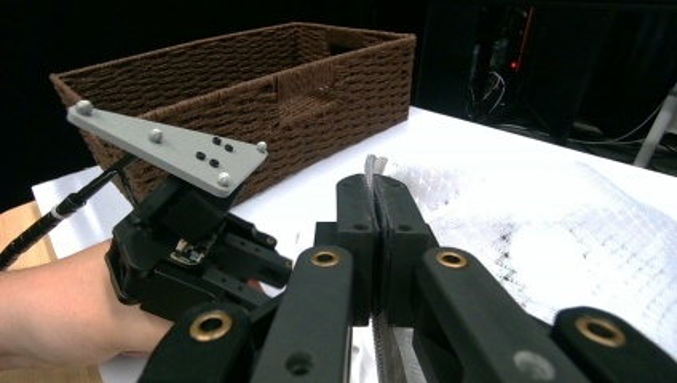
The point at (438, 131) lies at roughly 0.47 m from the camera.
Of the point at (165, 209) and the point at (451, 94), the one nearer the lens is the point at (165, 209).
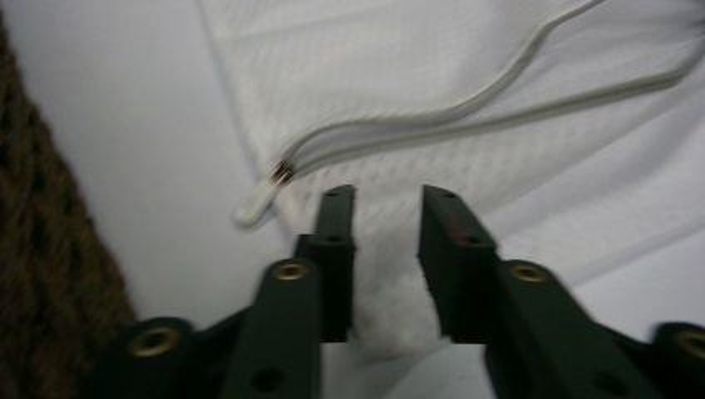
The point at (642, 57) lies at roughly 0.18 m from the camera.
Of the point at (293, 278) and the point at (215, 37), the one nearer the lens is the point at (293, 278).
